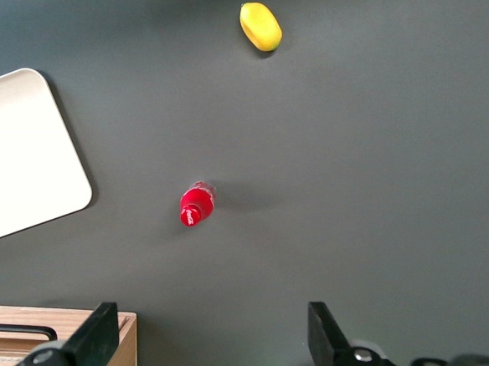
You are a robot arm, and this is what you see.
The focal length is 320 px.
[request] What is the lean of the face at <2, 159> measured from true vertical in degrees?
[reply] Roughly 89 degrees
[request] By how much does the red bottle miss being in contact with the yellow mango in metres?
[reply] Roughly 0.24 meters
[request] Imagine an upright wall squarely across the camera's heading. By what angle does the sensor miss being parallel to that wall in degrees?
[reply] Roughly 83 degrees
